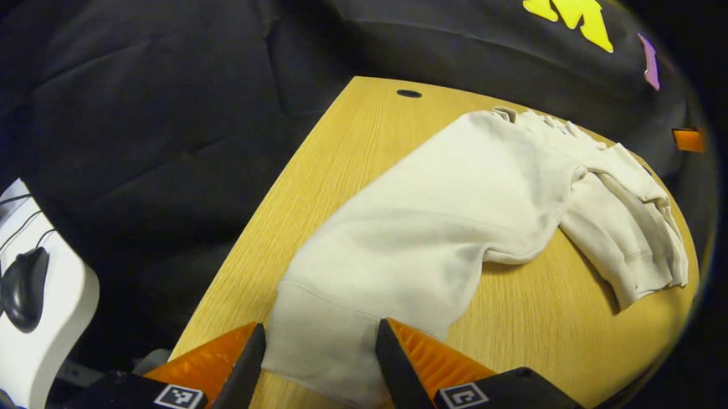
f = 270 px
(1) Is distance camera to the spot at pixel <456, 358> smaller than 20 cm? (Y/N)
Solution: Y.
(2) Out of the spot at pixel <427, 365> and the spot at pixel <464, 318>, which is closer in?
Solution: spot at pixel <427, 365>
(3) Straight-line distance, the spot at pixel <305, 227> to the spot at pixel <464, 318> (centimeters)? Number only.
Solution: 13.8
(4) What's the camera's distance to the spot at pixel <325, 214> (centimeters)? Number only.
Solution: 21.6
